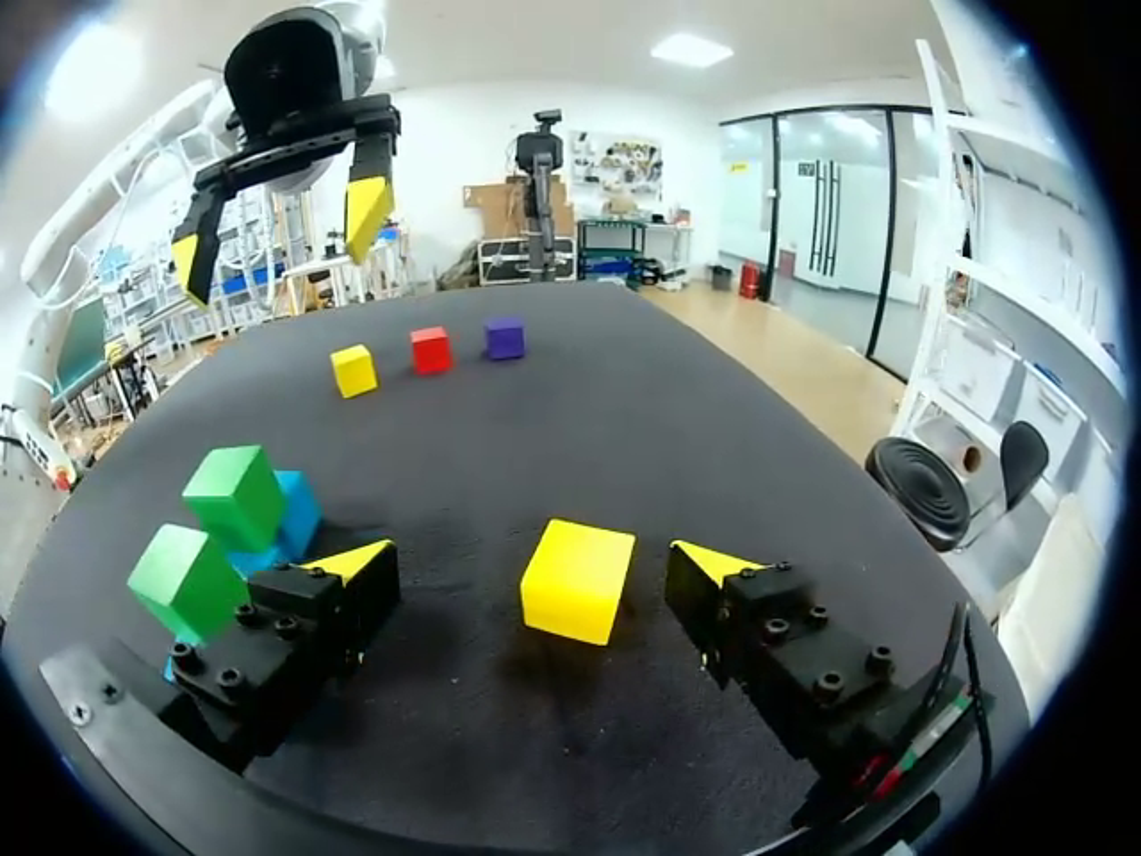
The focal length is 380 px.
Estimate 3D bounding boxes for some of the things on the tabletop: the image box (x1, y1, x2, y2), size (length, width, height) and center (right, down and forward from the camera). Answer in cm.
1. yellow cube: [521, 519, 635, 646]; [3.0, 2.9, 2.9]; [0.3, 5.6, 12.2] cm

